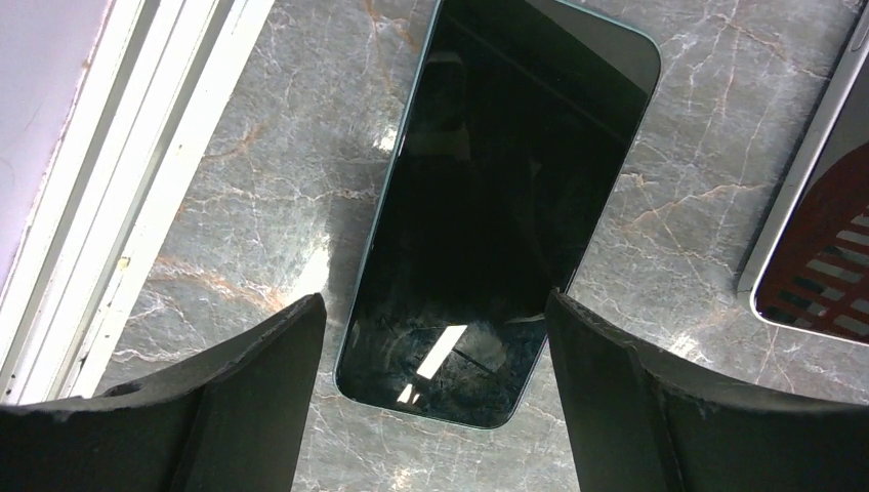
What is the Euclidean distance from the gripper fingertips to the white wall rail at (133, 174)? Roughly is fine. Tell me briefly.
Something like 0.11 metres.
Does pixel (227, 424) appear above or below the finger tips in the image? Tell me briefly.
Pixel (227, 424) appears below the finger tips in the image.
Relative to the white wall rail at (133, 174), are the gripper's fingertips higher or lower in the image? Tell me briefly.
In the image, the gripper's fingertips appear lower than the white wall rail at (133, 174).
